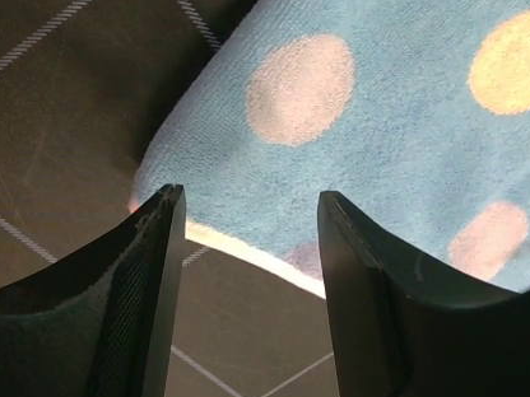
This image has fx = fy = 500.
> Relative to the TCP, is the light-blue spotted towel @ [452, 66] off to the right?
yes
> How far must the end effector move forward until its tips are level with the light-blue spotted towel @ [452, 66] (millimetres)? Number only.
58
